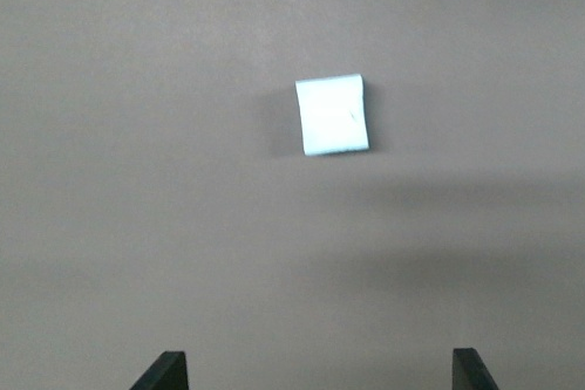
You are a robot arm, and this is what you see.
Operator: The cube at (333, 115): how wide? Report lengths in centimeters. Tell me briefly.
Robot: The width of the cube at (333, 115) is 5.7 centimeters.
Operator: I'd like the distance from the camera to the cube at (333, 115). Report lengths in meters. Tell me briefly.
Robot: From the lens, the cube at (333, 115) is about 0.402 meters away.
